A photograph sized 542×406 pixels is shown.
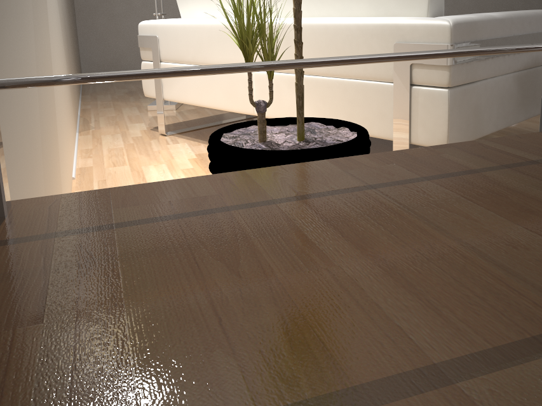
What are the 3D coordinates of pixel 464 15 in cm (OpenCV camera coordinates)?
(61, -58, 166)

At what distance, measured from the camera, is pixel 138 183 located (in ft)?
6.86

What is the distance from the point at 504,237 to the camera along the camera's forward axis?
421 millimetres

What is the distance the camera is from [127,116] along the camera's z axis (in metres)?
3.36

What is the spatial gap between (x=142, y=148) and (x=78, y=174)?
0.43m

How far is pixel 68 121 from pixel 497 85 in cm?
166

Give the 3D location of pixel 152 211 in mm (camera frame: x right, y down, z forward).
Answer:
(-106, 7, 506)

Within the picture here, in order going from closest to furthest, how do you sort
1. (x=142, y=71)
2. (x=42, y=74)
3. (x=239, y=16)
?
(x=142, y=71)
(x=239, y=16)
(x=42, y=74)

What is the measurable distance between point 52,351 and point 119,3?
578 centimetres

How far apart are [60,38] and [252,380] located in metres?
2.26

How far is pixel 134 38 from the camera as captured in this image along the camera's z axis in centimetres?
566

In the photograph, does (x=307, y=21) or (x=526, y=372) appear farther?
(x=307, y=21)

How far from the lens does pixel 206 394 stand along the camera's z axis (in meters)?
0.28

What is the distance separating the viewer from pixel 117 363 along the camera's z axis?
302 millimetres

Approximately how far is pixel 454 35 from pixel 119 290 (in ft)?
4.67

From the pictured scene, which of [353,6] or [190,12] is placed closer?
[353,6]

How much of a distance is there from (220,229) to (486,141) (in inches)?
15.7

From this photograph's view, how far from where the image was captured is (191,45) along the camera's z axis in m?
2.46

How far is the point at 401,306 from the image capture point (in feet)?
1.11

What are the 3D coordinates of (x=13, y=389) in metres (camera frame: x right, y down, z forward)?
(-0.12, 0.09, 0.29)

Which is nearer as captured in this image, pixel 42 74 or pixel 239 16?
pixel 239 16

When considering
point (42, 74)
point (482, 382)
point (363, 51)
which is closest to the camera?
point (482, 382)

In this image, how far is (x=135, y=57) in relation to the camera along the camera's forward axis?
572 cm
